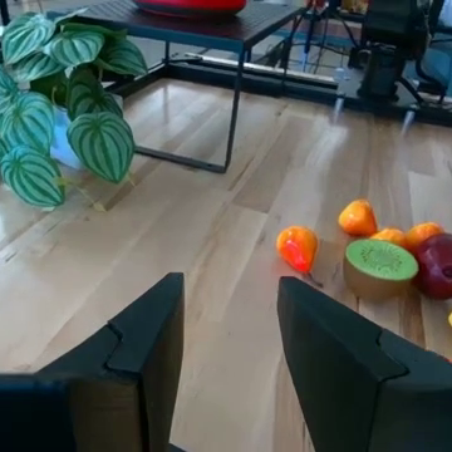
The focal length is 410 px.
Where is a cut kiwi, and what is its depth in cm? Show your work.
Position in the image: (382, 268)
Edge pixels: (343, 269), (417, 269)
Size in pixels = 417 - 343 = 74 px
Actual size ≈ 5.0 cm
Distance = focal length × actual size / size in pixels = 410 × 5.0 / 74 = 27.7 cm
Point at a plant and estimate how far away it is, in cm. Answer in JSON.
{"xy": [63, 50], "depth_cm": 35.5}
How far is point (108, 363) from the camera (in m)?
0.062
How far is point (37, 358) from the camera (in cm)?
24.0
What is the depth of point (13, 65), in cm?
37.1
